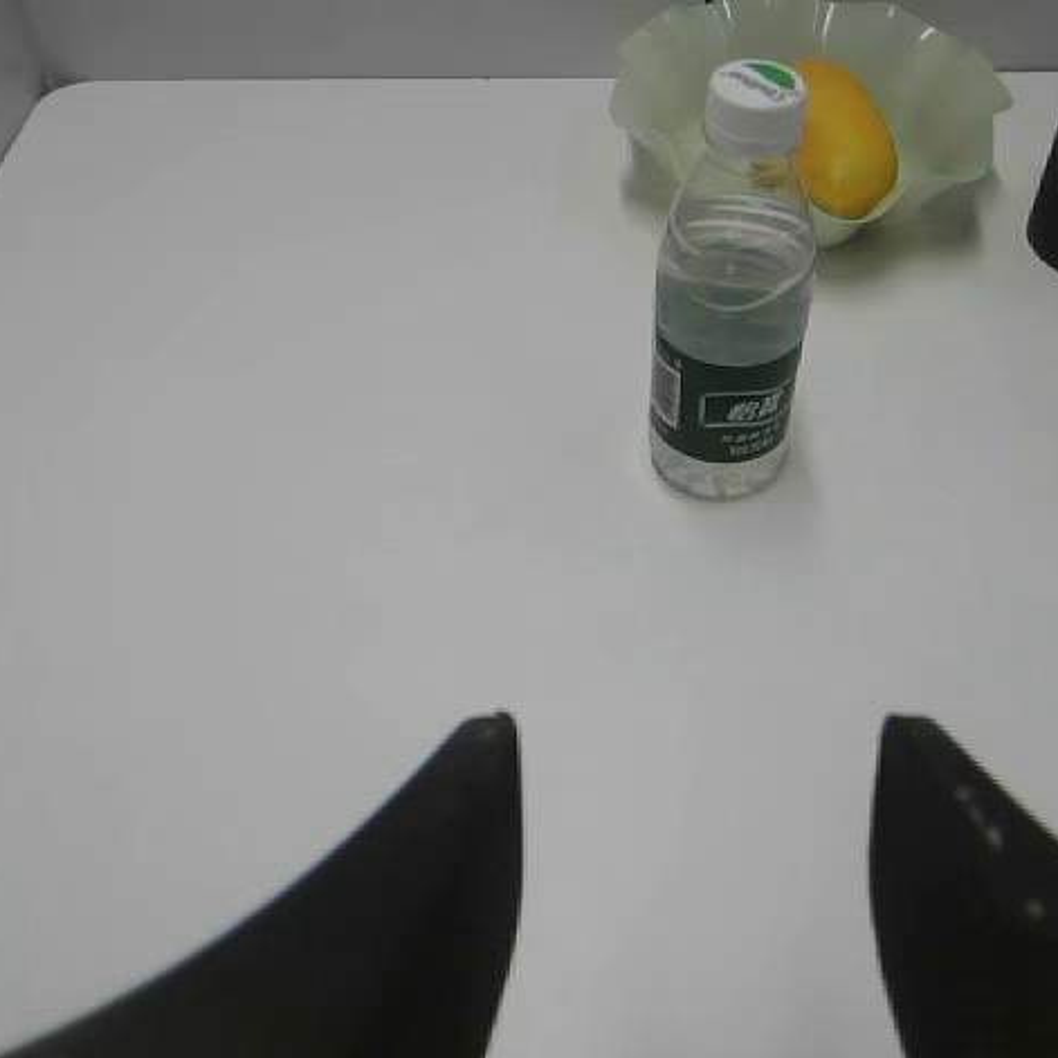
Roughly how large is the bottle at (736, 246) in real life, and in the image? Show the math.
Physical span: about 17.1 cm
Edge pixels: (716, 498), (752, 61)
Span in pixels = sqrt((752 - 716)^2 + (498 - 61)^2) = 438 px
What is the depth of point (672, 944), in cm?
34.1
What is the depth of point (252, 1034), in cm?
6.5
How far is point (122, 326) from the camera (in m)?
0.514
